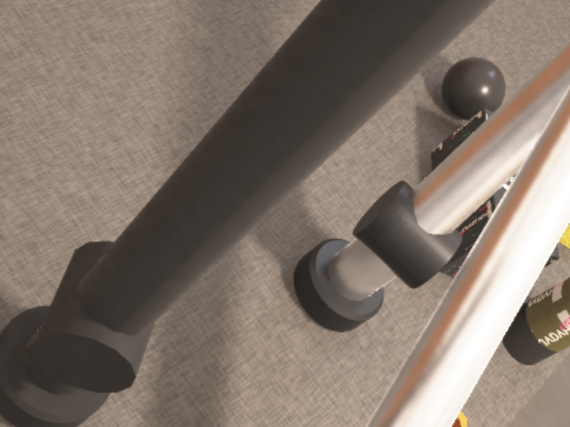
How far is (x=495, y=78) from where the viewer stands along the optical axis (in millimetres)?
1095

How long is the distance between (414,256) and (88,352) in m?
0.305

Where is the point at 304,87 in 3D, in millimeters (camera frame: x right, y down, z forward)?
(8, -54, 410)

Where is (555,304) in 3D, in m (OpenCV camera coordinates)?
(0.267, 0.089, 0.943)

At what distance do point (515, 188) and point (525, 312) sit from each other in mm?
339

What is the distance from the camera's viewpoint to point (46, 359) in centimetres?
60.5

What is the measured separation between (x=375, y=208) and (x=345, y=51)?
435mm

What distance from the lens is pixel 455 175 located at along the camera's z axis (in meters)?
0.769

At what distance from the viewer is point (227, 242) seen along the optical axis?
0.502m

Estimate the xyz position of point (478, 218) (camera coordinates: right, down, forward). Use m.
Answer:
(0.195, 0.006, 0.965)

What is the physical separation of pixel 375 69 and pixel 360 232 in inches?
16.21

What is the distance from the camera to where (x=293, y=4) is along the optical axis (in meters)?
1.081

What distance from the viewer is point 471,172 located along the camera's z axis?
2.503 feet

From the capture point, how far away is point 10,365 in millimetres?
657

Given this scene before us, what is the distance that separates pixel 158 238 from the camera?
1.683 feet

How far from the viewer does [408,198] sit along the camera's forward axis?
2.588 ft
